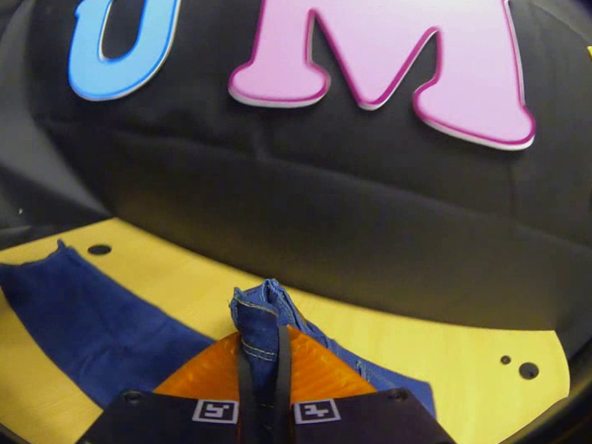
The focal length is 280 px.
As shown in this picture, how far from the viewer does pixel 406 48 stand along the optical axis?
21.9 centimetres

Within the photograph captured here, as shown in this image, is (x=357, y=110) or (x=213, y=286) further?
(x=213, y=286)

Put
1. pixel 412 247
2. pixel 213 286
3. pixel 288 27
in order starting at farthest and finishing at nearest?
1. pixel 213 286
2. pixel 412 247
3. pixel 288 27

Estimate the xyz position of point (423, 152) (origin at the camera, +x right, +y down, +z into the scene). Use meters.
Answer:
(0.148, -0.086, 0.273)

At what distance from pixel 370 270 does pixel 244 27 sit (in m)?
0.42

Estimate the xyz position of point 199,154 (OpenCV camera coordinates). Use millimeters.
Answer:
(-142, -115, 369)

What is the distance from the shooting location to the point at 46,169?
56.9 cm

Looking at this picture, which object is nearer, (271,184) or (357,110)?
(357,110)

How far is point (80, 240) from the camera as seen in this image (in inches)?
19.66

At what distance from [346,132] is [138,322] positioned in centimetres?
40.7

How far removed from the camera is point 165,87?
32.1 cm

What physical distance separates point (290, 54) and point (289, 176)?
177 mm

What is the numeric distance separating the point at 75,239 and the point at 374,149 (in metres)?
0.68

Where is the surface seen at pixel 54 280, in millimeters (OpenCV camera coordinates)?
(-439, 136, 335)

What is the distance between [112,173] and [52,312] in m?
0.36

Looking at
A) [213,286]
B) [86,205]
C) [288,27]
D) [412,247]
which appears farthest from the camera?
[86,205]

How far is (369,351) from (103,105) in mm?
668

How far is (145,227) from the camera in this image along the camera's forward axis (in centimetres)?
55.0

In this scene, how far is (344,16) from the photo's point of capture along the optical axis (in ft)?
0.72

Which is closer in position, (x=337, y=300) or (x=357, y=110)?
(x=357, y=110)

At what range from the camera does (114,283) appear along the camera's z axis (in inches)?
15.28

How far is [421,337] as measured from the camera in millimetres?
366

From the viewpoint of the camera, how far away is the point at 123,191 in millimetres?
501
